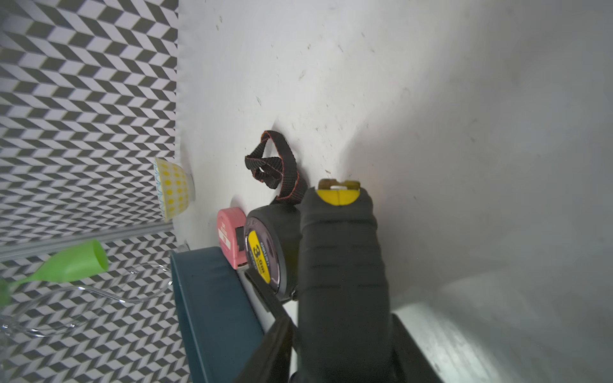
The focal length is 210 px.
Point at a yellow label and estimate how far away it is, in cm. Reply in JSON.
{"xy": [254, 241], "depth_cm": 13.8}
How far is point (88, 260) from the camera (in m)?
0.49
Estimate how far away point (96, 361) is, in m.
0.57
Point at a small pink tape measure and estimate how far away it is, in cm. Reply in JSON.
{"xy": [230, 217], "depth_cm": 22.9}
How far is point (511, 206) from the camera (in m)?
0.07
